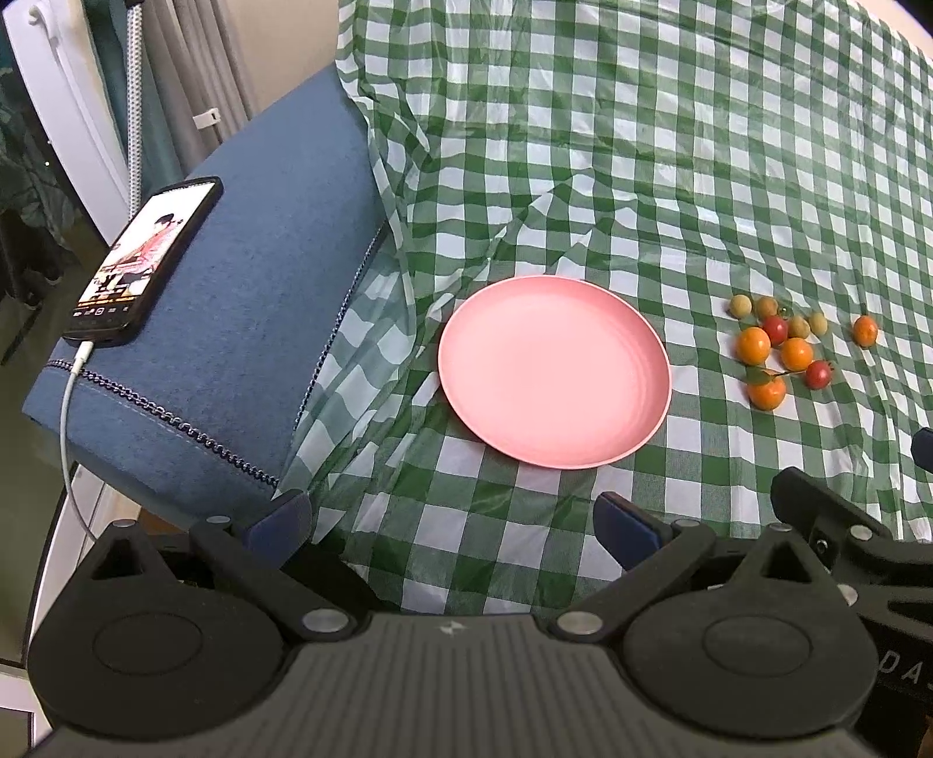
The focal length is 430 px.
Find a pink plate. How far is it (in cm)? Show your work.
Position in the image: (555, 372)
Edges: (440, 343), (669, 400)
Apparent span = sqrt((669 - 440)^2 + (400 - 343)^2) = 236 px
Actual span: about 19.6 cm
Depth = focal length * actual span / apparent span = 430 * 19.6 / 236 = 35.7 cm
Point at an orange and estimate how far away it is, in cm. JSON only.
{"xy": [753, 346], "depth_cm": 35.2}
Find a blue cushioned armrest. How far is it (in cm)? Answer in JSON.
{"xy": [228, 348], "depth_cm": 23.8}
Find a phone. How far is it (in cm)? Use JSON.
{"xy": [111, 311], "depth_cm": 20.0}
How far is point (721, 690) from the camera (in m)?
0.038
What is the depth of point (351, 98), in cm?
38.1
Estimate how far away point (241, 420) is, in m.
0.239
